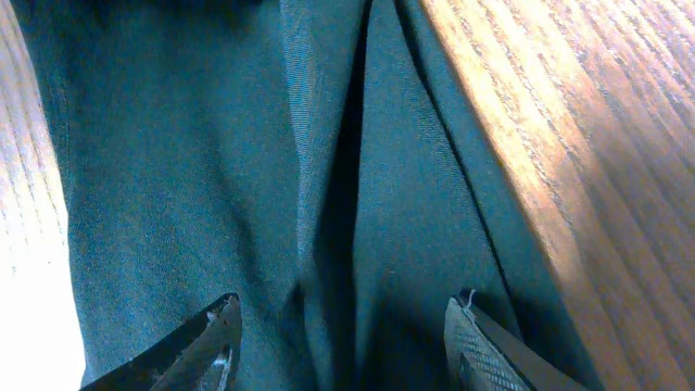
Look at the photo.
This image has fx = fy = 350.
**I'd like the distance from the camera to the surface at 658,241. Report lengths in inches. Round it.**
Its depth is about 5 in.

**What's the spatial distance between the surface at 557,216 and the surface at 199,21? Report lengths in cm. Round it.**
I get 16 cm.

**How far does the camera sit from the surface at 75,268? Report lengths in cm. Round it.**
Roughly 13 cm.

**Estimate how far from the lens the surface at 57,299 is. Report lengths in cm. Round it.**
14 cm, roughly.

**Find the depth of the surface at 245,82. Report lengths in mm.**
It's about 140 mm away.

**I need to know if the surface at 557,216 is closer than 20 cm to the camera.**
Yes

